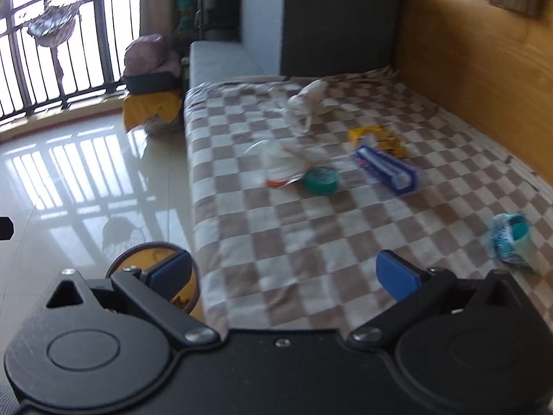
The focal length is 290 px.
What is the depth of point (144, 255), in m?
0.657
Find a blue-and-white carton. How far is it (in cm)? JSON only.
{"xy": [386, 169], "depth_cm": 39.8}
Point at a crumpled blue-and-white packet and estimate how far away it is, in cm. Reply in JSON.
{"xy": [511, 238], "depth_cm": 27.2}
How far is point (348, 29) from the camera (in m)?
0.678
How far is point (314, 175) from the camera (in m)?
0.410
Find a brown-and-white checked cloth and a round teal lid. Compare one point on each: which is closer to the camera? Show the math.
Brown-and-white checked cloth: at (319, 242), depth: about 33.3 cm
Round teal lid: at (321, 180), depth: about 40.3 cm
Comparison: 33.3 < 40.3
Answer: brown-and-white checked cloth
